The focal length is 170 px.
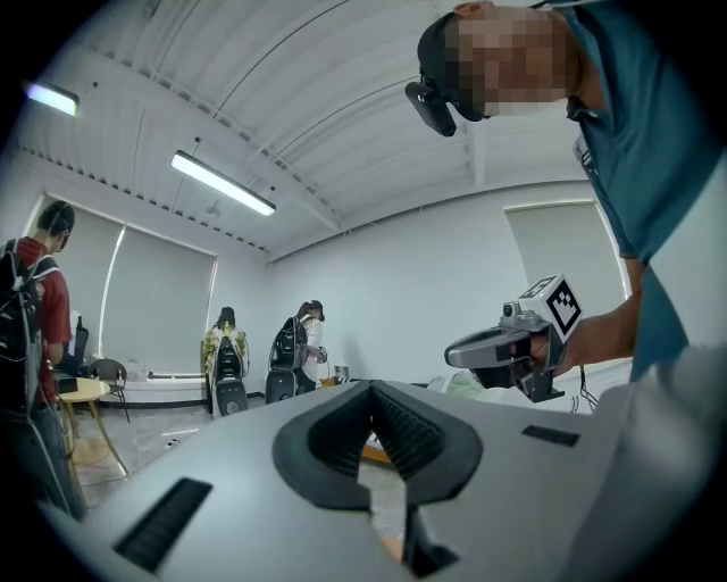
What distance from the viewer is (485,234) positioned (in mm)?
1590

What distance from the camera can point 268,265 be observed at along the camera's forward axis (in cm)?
337.9

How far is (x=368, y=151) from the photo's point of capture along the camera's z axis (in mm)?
1408

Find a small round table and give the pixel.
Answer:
[80,389]

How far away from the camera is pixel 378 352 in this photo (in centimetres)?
191.1

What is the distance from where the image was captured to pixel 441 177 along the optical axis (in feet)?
5.487

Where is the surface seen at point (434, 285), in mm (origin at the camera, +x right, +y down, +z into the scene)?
(740, -73, 1767)

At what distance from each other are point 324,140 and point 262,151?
629 mm

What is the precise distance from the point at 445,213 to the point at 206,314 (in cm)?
389.3

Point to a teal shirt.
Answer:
(637,149)

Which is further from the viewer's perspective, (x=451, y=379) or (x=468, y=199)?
(x=468, y=199)

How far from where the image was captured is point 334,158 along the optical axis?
1464 mm

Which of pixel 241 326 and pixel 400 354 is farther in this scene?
pixel 241 326

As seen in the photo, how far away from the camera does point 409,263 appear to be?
1.958 metres

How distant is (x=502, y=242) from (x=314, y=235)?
257.5 cm

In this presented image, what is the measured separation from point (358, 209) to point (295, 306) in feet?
5.965

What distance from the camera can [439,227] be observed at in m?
1.860

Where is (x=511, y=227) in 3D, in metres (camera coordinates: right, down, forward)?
(1.704, -0.757, 1.572)

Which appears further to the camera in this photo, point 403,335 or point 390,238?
point 390,238
